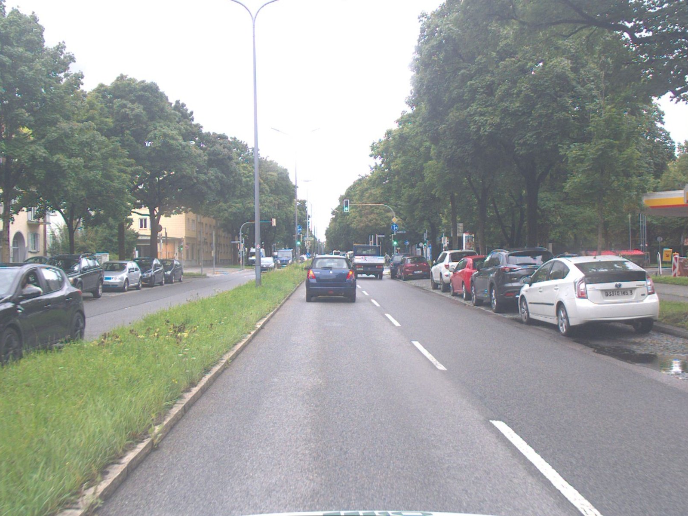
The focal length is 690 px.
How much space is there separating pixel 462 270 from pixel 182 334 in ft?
55.5

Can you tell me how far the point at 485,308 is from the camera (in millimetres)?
20702

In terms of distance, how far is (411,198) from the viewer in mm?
45015

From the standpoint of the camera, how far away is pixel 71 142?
2772 cm

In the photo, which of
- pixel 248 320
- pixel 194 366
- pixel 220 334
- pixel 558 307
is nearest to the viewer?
pixel 194 366

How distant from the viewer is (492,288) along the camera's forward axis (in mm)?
19830

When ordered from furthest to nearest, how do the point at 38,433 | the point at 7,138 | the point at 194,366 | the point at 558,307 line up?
the point at 7,138 > the point at 558,307 > the point at 194,366 > the point at 38,433

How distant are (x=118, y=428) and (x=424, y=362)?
5886 mm

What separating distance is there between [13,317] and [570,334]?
9.93 m

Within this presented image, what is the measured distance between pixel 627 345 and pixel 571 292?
1508 mm

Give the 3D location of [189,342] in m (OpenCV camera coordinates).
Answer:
(-1.99, 1.03, 8.95)

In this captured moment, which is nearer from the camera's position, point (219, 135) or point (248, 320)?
point (248, 320)

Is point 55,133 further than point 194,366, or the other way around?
point 55,133

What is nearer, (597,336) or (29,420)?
(29,420)

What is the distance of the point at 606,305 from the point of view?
41.1ft

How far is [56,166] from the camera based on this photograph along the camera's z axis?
26190 mm

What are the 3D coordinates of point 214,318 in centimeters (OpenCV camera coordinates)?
(-221, 99, 1188)

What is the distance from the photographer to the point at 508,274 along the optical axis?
1861 centimetres

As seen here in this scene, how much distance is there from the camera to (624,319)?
13.1 m

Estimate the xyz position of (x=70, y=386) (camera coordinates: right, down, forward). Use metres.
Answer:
(-2.24, 1.01, 5.70)

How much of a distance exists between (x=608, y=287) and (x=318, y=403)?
799 centimetres

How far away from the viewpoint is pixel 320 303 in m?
22.1

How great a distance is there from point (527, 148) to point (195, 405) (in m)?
16.9
